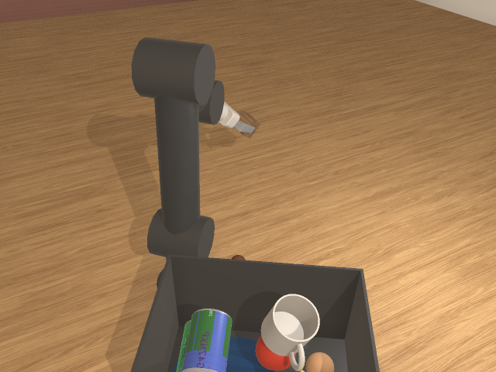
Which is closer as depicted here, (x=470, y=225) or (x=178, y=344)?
(x=178, y=344)

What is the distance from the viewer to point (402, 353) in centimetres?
96.8

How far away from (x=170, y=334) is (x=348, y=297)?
1.222 ft

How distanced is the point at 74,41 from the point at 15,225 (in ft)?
5.27

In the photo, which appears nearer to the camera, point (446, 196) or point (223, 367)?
point (223, 367)

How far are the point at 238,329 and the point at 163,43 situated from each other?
62.3cm

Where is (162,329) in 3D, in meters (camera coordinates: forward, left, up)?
(0.855, 0.163, -0.273)

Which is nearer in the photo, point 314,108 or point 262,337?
point 262,337

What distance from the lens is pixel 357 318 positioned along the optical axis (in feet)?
2.82

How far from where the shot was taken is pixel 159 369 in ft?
2.79

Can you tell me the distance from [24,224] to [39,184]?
19.8cm

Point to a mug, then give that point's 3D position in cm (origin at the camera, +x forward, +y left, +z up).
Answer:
(293, 325), at (84.6, -8.5, -26.1)

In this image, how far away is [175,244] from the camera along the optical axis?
949 millimetres

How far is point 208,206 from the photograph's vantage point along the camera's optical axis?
4.474 feet

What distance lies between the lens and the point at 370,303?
3.526 feet

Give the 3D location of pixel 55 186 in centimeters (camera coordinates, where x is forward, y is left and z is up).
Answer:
(143.5, 61.4, -0.1)

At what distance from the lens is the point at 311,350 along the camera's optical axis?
3.169ft

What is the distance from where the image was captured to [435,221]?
4.341 ft
